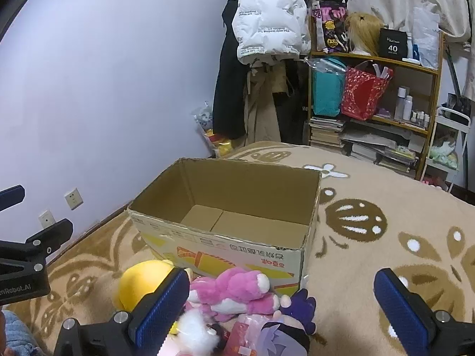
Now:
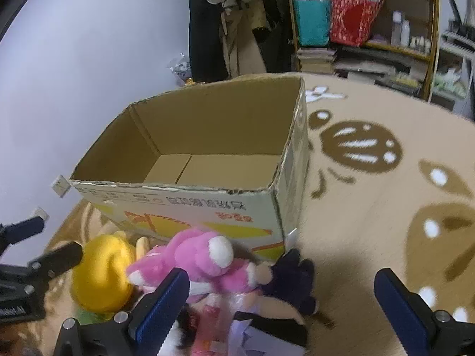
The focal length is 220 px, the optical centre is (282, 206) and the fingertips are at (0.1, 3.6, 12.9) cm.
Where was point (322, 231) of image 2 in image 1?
[322, 281]
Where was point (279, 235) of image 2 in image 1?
[298, 278]
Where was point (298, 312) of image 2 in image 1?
[304, 329]
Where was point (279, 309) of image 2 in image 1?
[295, 322]
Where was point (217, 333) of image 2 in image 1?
[245, 341]
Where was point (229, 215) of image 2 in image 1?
[269, 262]
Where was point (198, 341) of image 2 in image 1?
[228, 347]
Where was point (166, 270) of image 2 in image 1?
[218, 292]
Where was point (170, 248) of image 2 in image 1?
[223, 278]
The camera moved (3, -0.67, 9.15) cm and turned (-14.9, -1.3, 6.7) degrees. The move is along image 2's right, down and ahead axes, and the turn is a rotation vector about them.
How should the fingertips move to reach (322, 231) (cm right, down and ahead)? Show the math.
Match in image 1: (322, 281)
Lens distortion: too large to triangulate
Estimated depth ~ 21.6 cm
Right of the camera = (x - centre x) * depth / focal length = (322 - 282) * 21.6 / 220 = 3.9 cm
Down from the camera = (y - centre y) * depth / focal length = (231 - 206) * 21.6 / 220 = 2.5 cm
Offset = (right, down, depth) - fingertips = (3.9, 2.5, 21.6) - (0.1, 3.6, 12.9) = (3.8, -1.1, 8.7) cm
Between the fingers? no
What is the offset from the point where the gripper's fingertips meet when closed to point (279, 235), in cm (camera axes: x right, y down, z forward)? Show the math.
Match in image 1: (298, 278)
Lens distortion: small
With the camera's turn undone = (298, 278) rotated by (14.9, 1.3, -6.7) degrees = (307, 216)
Shift in x = 307 - 279 = 28 px
Pixels from centre = 307 - 282 = 25 px
Depth = (focal length * move right - pixels from centre * move ahead) / shift = (220 * 3 - 25 * 9.15) / 28 = (660 - 228.75) / 28 = 431.25 / 28 = 15.4 cm
Right of the camera = (x - centre x) * depth / focal length = (279 - 282) * 15.4 / 220 = -0.2 cm
Down from the camera = (y - centre y) * depth / focal length = (235 - 206) * 15.4 / 220 = 2.0 cm
Offset = (right, down, depth) - fingertips = (-0.2, 2.0, 15.4) - (0.1, 3.6, 12.9) = (-0.3, -1.6, 2.5) cm
Between the fingers? no
